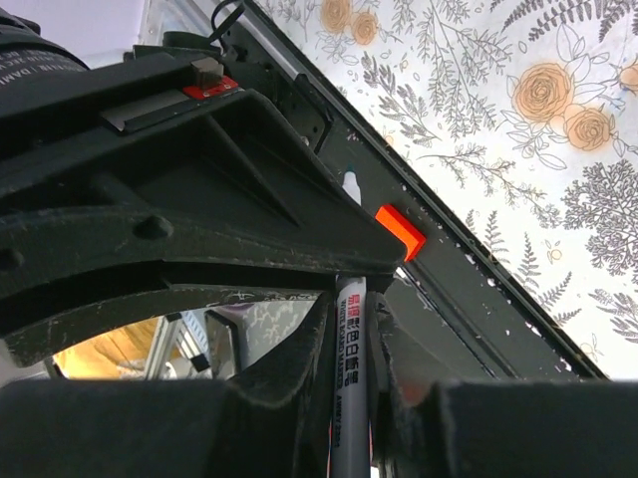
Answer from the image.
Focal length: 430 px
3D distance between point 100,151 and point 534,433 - 12.1 centimetres
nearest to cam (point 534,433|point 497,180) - point 534,433
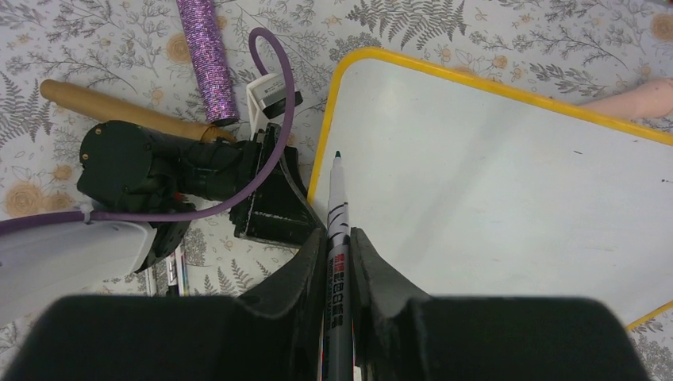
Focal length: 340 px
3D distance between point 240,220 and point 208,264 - 16.5 centimetres
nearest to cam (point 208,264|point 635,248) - point 635,248
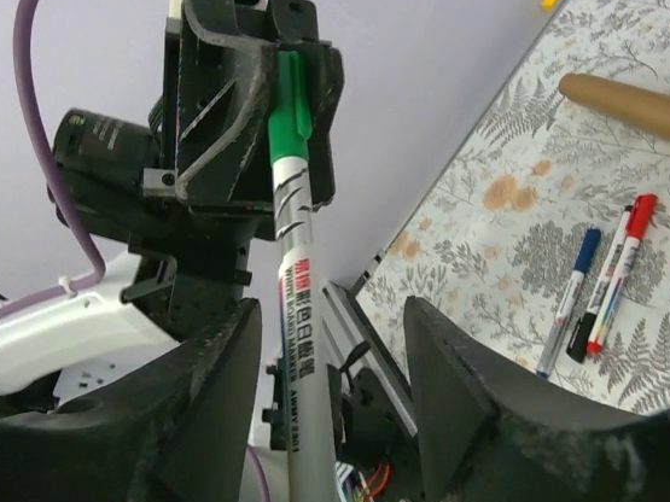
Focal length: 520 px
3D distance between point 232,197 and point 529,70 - 56.4 centimetres
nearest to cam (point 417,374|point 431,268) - point 417,374
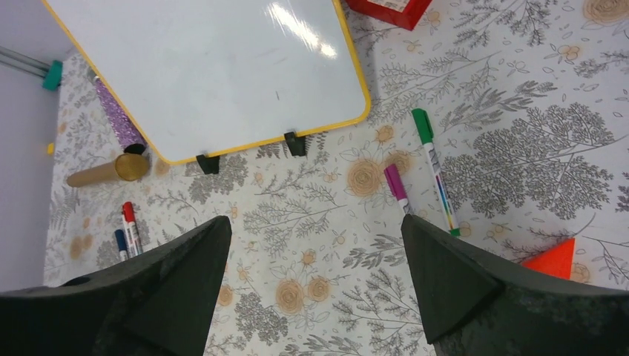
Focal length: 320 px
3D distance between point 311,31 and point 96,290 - 31.0 centimetres
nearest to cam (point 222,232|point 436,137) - point 222,232
